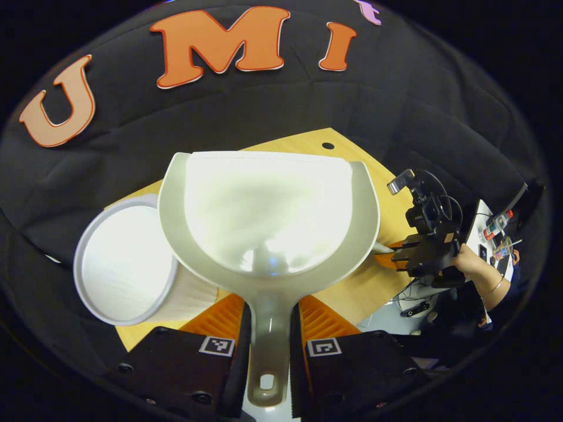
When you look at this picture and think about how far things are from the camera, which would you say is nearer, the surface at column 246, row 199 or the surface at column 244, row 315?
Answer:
The surface at column 244, row 315 is the nearer one.
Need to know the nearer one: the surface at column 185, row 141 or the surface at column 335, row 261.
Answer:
Should be the surface at column 335, row 261.
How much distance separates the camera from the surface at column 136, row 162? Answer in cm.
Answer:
It's 41.4 centimetres away.
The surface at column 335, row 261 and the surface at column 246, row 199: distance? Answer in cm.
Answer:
It's about 10.1 centimetres.
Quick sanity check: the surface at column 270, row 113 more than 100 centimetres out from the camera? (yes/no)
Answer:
no
